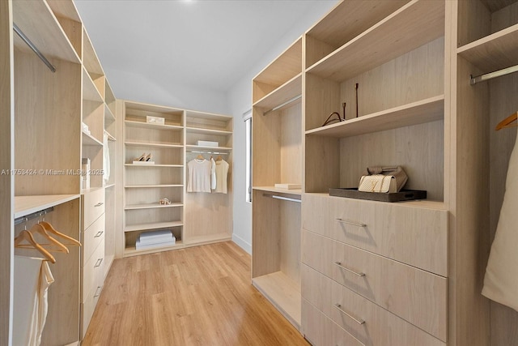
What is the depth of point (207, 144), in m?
3.586
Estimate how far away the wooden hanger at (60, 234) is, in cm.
118.9
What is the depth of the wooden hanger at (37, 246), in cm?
101.6
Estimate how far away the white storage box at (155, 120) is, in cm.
318.2
